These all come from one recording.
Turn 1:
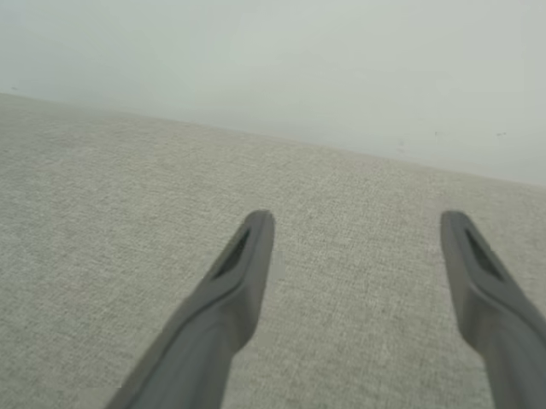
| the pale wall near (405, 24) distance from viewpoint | 42.2 centimeters |
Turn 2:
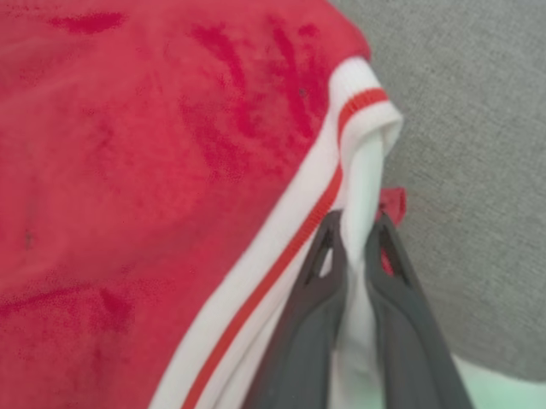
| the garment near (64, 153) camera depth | 15.9 centimeters |
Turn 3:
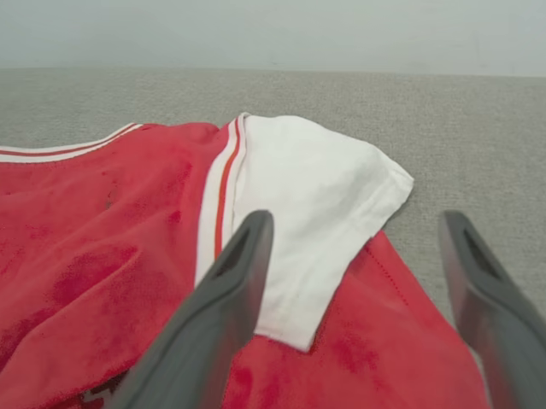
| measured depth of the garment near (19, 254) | 22.5 centimeters |
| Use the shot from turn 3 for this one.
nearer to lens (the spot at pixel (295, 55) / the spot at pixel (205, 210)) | The spot at pixel (205, 210) |
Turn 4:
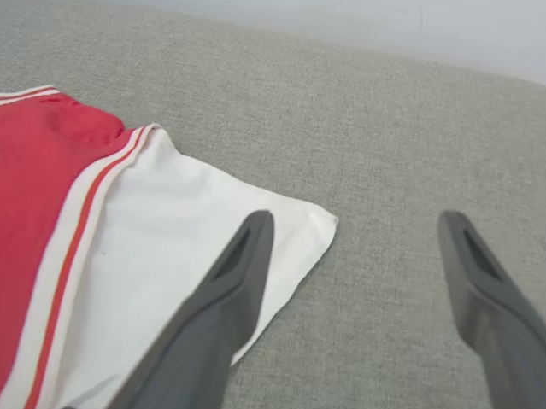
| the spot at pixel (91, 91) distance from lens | 30.2 centimeters |
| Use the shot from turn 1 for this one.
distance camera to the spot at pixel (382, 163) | 32.4 centimeters |
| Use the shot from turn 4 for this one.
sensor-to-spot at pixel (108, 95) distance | 30.0 centimeters |
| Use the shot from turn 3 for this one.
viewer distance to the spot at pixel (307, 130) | 25.6 centimeters |
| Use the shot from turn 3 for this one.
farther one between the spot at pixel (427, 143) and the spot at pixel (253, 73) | The spot at pixel (253, 73) |
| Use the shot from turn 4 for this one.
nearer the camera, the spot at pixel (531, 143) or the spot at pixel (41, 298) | The spot at pixel (41, 298) |
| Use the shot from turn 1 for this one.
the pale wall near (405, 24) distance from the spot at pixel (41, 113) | 37.6 centimeters |
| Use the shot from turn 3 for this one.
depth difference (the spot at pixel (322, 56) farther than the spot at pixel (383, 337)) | 40.0 centimeters |
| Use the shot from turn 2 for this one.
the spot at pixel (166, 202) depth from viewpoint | 15.3 centimeters |
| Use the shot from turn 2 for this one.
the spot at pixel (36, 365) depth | 15.0 centimeters |
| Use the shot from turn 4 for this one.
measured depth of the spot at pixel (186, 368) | 7.1 centimeters |
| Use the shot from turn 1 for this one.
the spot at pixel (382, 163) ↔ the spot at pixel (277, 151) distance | 8.6 centimeters |
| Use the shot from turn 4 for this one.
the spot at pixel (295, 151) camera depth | 27.3 centimeters |
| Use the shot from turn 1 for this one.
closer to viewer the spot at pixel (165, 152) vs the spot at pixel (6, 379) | The spot at pixel (6, 379) |
